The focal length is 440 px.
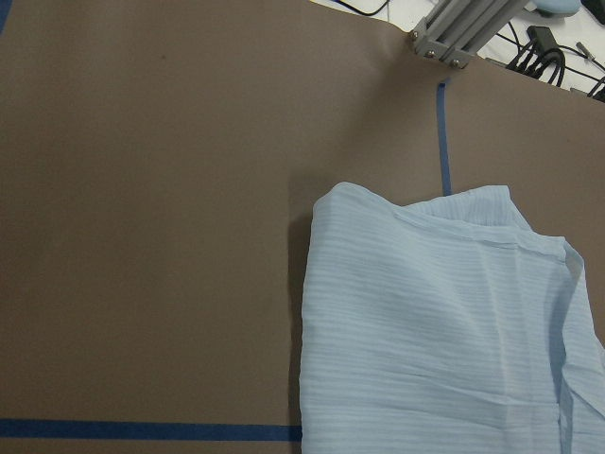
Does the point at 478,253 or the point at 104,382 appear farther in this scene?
the point at 478,253

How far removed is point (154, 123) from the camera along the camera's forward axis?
1.131ft

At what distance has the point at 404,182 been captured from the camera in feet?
1.355

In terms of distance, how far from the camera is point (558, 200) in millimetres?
480

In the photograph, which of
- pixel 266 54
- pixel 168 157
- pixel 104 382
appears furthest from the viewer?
pixel 266 54

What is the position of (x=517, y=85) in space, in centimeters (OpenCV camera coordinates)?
(25.4, -17.1, 52.1)

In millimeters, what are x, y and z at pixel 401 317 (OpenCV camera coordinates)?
(81, 73, 364)

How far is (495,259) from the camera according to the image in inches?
16.45

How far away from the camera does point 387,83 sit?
446 mm

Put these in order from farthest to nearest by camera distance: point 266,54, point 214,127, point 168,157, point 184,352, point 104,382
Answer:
point 266,54, point 214,127, point 168,157, point 184,352, point 104,382

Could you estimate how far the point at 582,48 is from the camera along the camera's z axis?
78.4 cm

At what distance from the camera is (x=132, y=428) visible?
0.891 feet

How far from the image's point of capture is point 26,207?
29.2 centimetres

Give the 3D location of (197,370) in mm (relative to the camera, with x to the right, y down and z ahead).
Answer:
(-71, 95, 296)

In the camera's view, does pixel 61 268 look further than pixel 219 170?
No

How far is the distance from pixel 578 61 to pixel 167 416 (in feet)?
2.813

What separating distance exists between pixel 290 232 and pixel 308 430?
0.147 meters

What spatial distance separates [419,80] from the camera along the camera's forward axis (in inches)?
18.25

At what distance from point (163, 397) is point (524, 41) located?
773 millimetres

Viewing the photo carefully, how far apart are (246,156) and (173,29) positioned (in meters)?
0.131

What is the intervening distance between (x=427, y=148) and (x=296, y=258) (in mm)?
187

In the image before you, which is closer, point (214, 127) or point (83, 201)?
point (83, 201)

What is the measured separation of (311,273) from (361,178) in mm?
109
